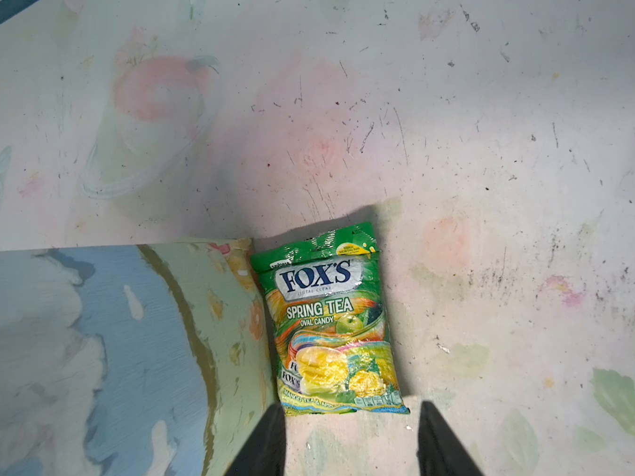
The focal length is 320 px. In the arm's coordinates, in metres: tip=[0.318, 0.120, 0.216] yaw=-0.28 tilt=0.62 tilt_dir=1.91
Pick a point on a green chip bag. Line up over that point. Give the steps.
Green chip bag: pixel (321, 273)
Going straight down, the gripper lands at: (430, 304)
Gap right in the image ≈ -0.094 m
Gap up in the image ≈ 0.025 m
Image right, in the arm's axes = (cos(yaw), sin(yaw)) = (cos(-0.28), sin(-0.28)) = (0.961, -0.276)
Image up, in the arm's axes = (-sin(yaw), cos(yaw)) = (0.276, 0.961)
Move = gap right × image right + gap up × image up = -0.094 × (0.961, -0.276) + 0.025 × (0.276, 0.961) = (-0.083, 0.050) m
Goal = tip + move = (0.318, 0.120) + (-0.083, 0.050) = (0.235, 0.170) m
Length of the move = √((-0.083)² + 0.050²) = 0.097 m
Lined up to begin with (within 0.02 m)? 0.097 ≥ 0.02, so no
